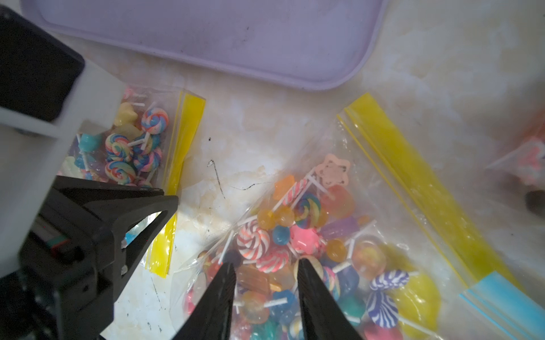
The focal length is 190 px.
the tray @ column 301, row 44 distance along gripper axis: 11 centimeters
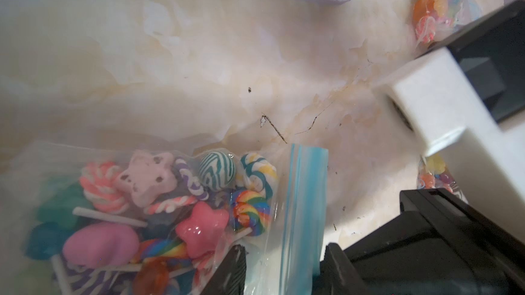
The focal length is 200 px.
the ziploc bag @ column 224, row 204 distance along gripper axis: 2 centimeters
